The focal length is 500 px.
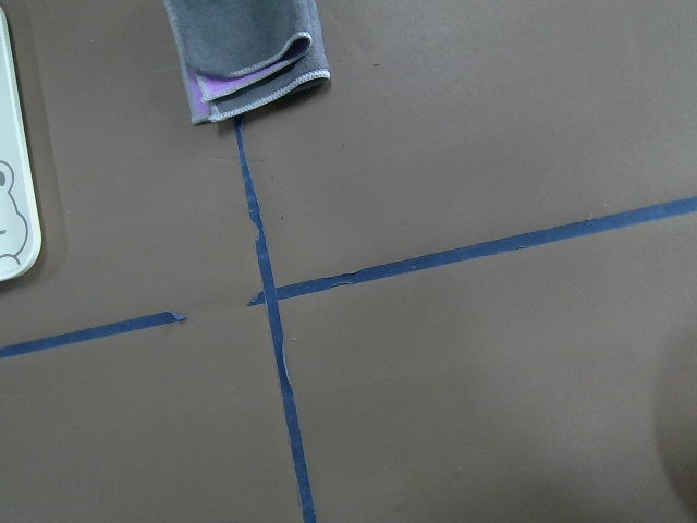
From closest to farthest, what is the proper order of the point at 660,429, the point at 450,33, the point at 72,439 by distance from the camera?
1. the point at 660,429
2. the point at 450,33
3. the point at 72,439

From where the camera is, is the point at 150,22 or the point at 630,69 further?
the point at 150,22

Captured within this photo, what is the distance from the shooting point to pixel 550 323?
0.352 m

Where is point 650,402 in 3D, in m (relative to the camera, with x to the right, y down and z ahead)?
(0.201, 0.095, 0.336)

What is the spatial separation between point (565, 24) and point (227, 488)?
1.415 ft

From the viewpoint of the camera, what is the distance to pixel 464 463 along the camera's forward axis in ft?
1.179

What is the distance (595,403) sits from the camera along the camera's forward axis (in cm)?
34.3

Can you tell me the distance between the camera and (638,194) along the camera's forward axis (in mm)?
343

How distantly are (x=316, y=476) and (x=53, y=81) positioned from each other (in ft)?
1.343

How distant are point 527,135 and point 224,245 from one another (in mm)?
245

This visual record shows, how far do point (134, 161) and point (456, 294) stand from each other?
289 millimetres

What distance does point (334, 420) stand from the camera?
38.1cm

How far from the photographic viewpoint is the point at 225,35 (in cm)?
40.0

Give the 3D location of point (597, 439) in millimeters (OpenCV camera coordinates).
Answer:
(168, 122, 342)

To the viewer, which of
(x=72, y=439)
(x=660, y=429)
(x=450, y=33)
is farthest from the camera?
(x=72, y=439)

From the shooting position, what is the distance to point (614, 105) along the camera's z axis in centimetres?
35.0

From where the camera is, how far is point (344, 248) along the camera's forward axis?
38.6cm

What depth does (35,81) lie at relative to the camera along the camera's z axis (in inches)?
17.89

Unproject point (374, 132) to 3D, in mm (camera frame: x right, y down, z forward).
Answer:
(19, -97, 385)

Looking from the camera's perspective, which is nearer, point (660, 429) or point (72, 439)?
point (660, 429)

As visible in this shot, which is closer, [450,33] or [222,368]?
[450,33]

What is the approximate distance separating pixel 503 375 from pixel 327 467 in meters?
0.149

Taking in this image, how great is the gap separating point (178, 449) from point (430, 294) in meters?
0.239
